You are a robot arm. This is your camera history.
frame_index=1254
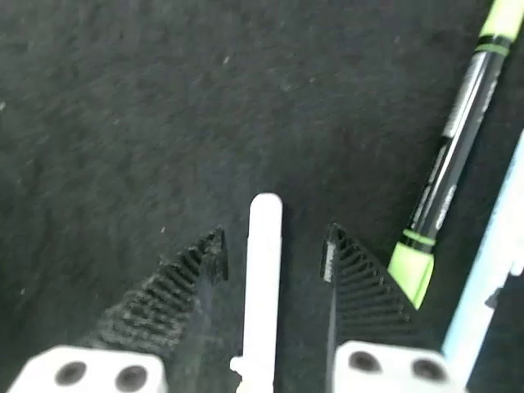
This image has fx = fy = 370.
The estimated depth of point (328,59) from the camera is 13 cm.
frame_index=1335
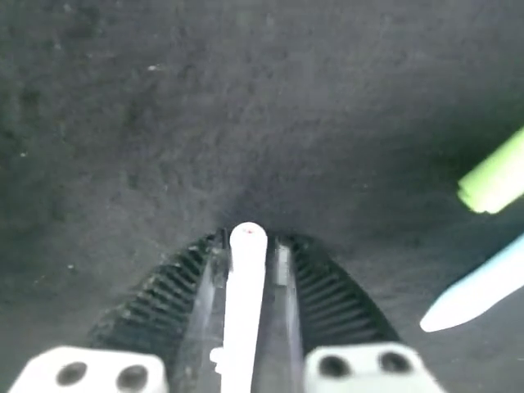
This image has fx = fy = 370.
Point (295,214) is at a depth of 11 cm.
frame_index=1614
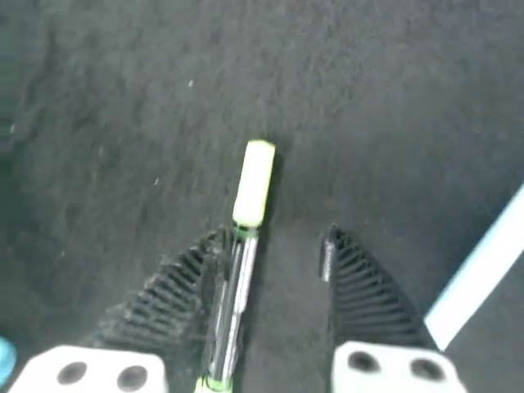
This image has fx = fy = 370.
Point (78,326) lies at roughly 16 cm from the camera.
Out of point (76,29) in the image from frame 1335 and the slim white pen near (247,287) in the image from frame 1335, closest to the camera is point (76,29) in the image from frame 1335.
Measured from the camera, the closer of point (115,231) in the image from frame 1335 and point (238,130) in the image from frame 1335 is point (238,130) in the image from frame 1335.
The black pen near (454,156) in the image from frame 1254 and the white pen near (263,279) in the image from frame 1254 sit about 8 cm from each other.
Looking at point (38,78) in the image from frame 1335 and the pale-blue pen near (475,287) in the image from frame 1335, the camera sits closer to point (38,78) in the image from frame 1335.
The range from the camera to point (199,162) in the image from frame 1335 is 11 cm.
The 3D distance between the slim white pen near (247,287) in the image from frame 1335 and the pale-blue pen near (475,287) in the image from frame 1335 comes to 8 cm.
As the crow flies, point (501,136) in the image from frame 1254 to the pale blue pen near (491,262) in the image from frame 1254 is 5 cm.
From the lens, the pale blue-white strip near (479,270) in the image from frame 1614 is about 14 cm away.
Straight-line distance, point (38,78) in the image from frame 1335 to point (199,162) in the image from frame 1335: 5 cm.
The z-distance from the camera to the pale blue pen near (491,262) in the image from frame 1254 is 13 cm.
